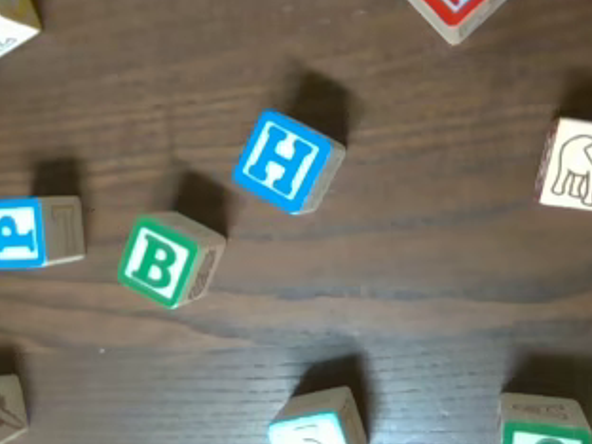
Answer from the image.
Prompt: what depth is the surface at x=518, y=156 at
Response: approximately 23.9 centimetres

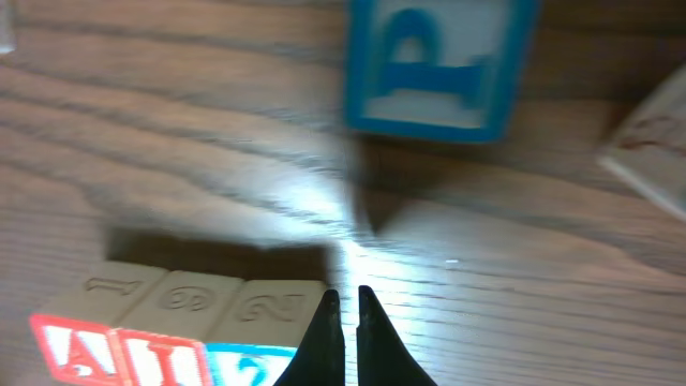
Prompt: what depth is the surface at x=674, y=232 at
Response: approximately 9.2 centimetres

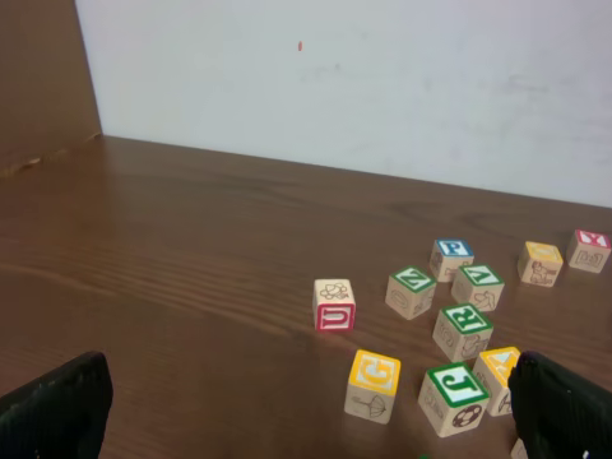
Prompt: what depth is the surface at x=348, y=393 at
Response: approximately 26.3 centimetres

